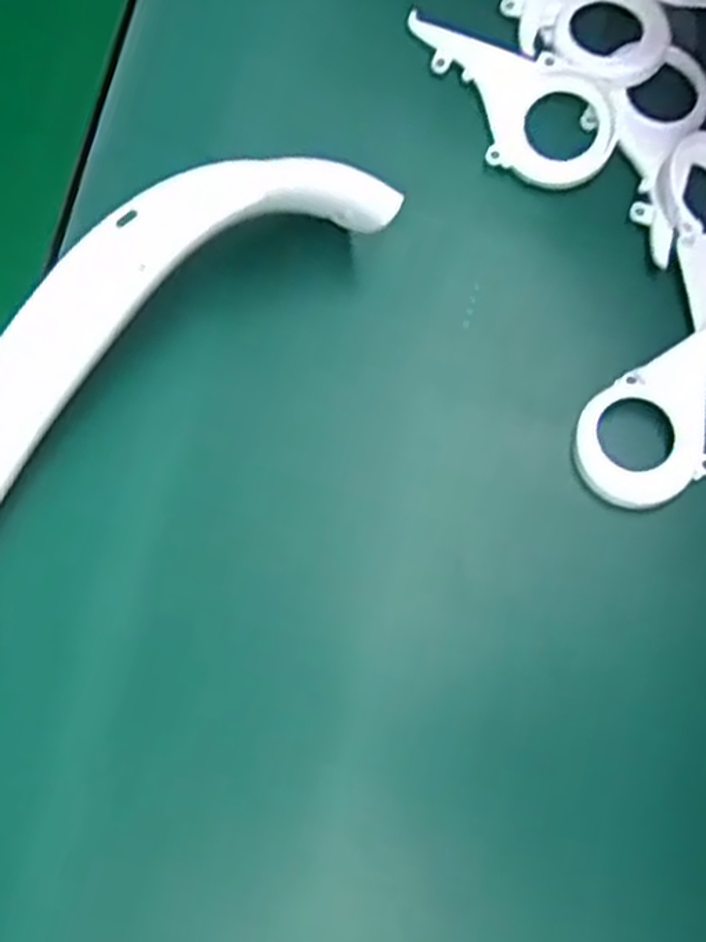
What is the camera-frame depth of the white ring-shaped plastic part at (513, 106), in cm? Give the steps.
Edges: (411, 33), (614, 111)
Actual size parallel to the image plane ≈ 8.4 cm
Apparent size = √((614 - 411)² + (111 - 33)²) = 217 px
Focal length ≈ 970 px
Distance = focal length · actual size / apparent size = 970 · 8.4 / 217 = 37.5 cm
